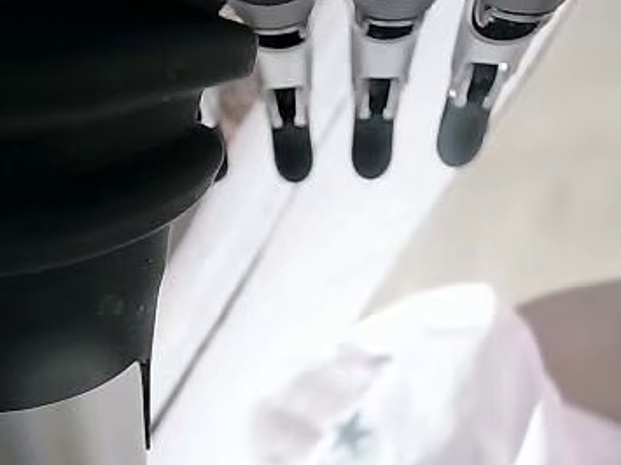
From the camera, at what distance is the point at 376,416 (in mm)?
260

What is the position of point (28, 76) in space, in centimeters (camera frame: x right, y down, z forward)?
(-2.5, -1.4, 5.0)

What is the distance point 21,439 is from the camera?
69 millimetres

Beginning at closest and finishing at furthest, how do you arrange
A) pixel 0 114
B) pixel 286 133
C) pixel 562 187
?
pixel 0 114
pixel 286 133
pixel 562 187

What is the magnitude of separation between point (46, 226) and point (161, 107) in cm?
1.9

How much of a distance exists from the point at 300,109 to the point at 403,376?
0.499 feet

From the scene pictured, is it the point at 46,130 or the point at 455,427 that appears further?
the point at 455,427

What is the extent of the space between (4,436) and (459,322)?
219 millimetres

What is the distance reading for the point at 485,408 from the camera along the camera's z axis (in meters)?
0.24

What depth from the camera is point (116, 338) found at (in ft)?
0.23

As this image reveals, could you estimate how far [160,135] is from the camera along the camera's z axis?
0.07 m

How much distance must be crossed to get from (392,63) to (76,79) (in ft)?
0.37

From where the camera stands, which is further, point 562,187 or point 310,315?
point 310,315

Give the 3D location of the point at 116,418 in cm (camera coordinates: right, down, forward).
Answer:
(-2.8, 2.7, 7.6)

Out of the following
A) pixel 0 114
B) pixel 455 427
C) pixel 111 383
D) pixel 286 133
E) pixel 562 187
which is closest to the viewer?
pixel 0 114

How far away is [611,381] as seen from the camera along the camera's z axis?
0.848 ft

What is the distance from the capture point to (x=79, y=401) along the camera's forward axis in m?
0.07

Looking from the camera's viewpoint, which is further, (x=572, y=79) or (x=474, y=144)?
(x=572, y=79)

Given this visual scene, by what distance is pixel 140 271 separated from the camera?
7.1cm

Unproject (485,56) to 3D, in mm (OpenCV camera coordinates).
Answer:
(43, -42, 144)

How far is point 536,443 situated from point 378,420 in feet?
0.23

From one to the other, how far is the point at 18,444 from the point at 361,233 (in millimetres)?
494

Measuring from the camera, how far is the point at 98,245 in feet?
0.20
